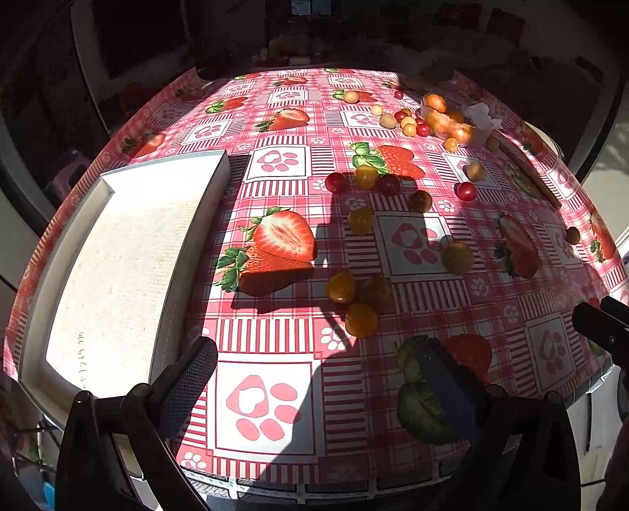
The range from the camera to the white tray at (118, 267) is 7.0 in.
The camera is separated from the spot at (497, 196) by 9.2 in.
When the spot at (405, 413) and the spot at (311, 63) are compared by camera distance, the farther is the spot at (311, 63).
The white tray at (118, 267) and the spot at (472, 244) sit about 13.4 in from each other.
